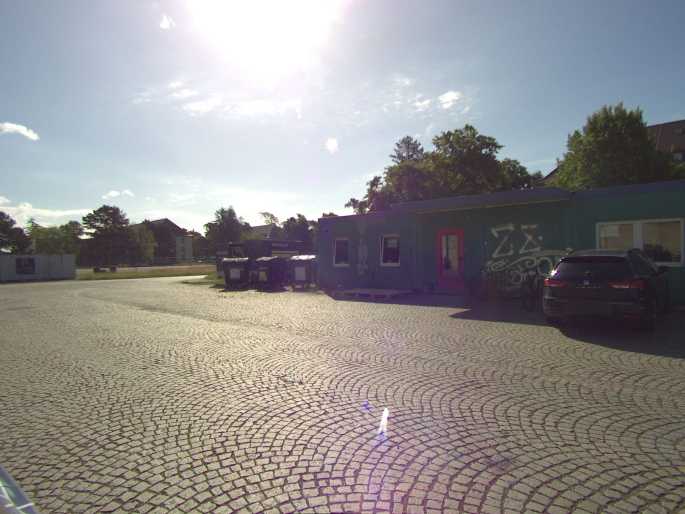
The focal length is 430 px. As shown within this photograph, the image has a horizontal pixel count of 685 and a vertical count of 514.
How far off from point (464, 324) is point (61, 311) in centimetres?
1222

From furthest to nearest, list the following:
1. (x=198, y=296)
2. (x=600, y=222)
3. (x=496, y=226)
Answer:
(x=198, y=296) > (x=496, y=226) > (x=600, y=222)

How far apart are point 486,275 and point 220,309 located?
27.2 ft

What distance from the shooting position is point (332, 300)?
14420 mm

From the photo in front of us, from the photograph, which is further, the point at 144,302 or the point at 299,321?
the point at 144,302

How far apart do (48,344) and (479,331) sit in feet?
26.1

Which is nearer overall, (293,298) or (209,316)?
(209,316)

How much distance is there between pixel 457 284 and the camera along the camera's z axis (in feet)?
46.7

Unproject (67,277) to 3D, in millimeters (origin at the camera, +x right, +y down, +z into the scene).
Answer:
(-28013, 2003, 42759)

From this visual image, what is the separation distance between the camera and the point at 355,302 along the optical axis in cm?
1354

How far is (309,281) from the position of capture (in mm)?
19196

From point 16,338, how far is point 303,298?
877 cm

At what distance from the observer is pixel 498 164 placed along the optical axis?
40.4 metres

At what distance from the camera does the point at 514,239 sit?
13048 mm

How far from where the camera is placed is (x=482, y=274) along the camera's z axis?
12.7m

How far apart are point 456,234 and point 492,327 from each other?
620 centimetres

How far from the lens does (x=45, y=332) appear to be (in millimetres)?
9012

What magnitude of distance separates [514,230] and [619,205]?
2.70 meters

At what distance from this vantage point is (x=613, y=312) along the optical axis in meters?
7.13

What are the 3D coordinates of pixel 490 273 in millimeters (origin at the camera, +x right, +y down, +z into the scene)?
(4587, 506, 13395)

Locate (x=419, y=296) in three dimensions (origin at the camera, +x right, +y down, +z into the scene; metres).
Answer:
(2.66, 1.31, 14.85)

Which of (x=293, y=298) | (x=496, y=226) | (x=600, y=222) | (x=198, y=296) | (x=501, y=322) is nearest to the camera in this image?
(x=501, y=322)

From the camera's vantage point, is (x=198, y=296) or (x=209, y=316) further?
(x=198, y=296)
